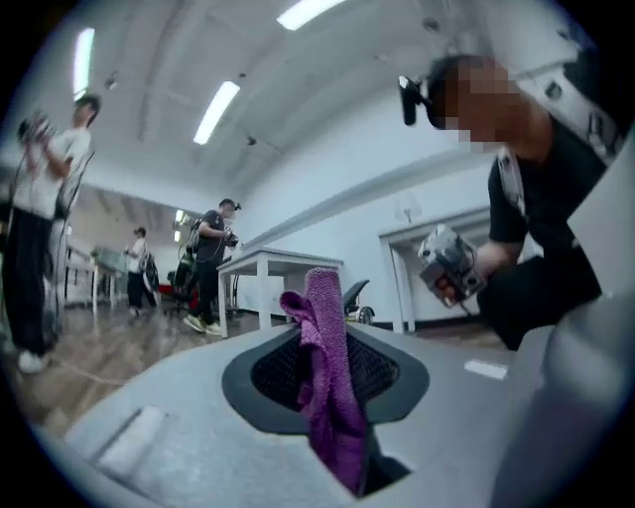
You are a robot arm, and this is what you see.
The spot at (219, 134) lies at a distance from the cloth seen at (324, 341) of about 341 cm.
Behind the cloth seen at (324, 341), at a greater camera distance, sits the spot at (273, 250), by 84 cm.
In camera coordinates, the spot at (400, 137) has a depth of 120 cm.
